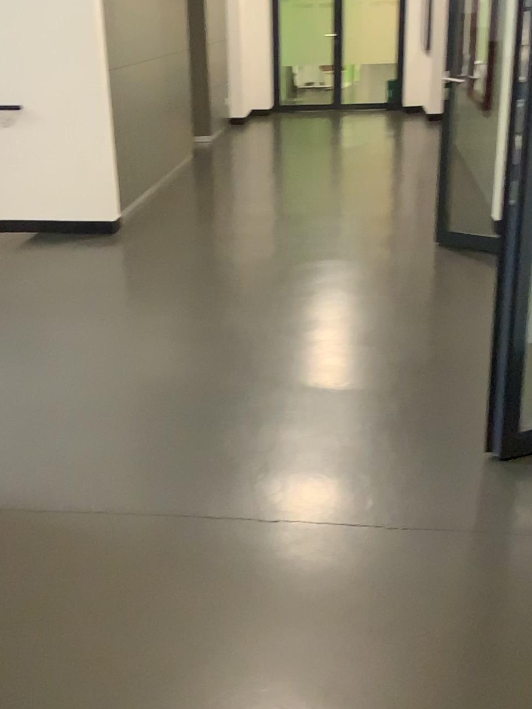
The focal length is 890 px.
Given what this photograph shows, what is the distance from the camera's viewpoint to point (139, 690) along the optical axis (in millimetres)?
2098

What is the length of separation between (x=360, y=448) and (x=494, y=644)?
1.06 meters

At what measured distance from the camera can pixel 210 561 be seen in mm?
2572

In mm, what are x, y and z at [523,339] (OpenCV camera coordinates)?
(1090, -63, 3777)

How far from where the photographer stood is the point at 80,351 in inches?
162

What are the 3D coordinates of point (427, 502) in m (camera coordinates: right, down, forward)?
(0.51, 0.47, 2.85)

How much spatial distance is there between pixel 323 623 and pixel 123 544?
68cm

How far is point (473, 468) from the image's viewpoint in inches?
120

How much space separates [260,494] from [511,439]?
88cm

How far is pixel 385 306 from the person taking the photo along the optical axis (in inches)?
181

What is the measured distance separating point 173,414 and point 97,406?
323 mm

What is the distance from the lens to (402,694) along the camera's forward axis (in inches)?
81.6

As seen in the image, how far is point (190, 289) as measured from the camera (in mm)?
4959

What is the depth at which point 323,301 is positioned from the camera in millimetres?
4689

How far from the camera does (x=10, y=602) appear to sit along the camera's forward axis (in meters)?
2.40

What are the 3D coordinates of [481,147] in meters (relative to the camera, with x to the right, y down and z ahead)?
(1.00, -0.96, 4.10)
